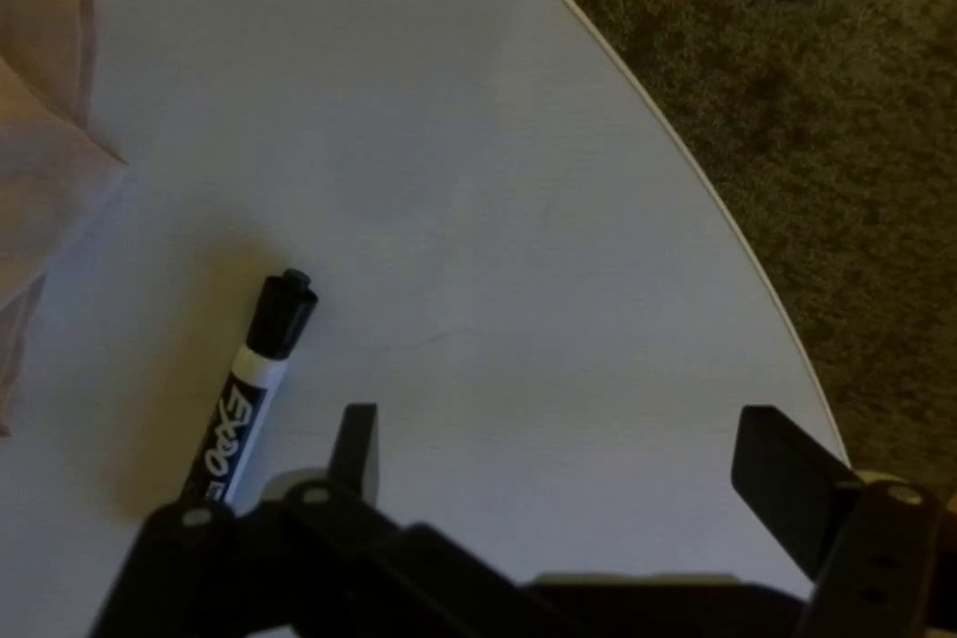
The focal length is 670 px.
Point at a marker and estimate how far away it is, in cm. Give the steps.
Position in the image: (232, 416)
Endpoints: (226, 380), (272, 398)
Span in pixels = √((272 - 226)² + (398 - 380)²) = 49 px
Actual span ≈ 1.7 cm
Distance = focal length · actual span / span in pixels = 670 · 1.7 / 49 = 23.2 cm
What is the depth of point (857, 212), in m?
1.111
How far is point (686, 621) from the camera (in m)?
0.085
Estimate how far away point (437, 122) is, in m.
0.218
